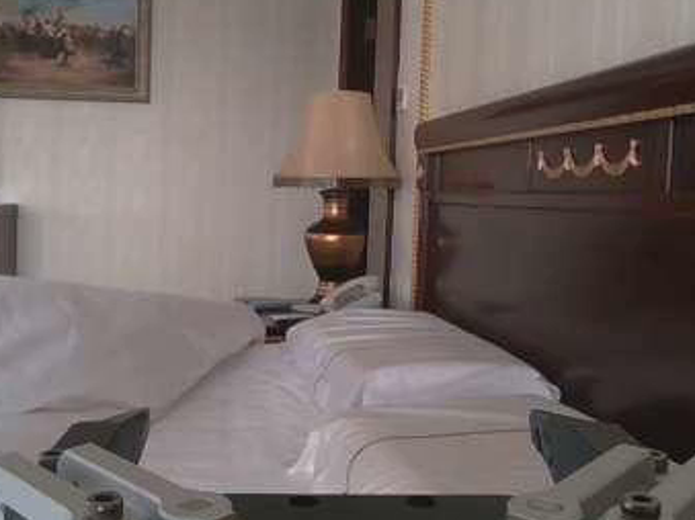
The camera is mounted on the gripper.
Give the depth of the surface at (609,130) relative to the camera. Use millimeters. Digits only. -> 1264
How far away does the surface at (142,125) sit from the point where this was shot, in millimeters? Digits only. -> 3800
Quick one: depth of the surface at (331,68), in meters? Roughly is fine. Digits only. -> 3.94
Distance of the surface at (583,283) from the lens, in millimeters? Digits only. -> 1370
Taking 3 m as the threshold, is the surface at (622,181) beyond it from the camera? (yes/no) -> no
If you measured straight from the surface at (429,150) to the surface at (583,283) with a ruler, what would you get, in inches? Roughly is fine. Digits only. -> 35
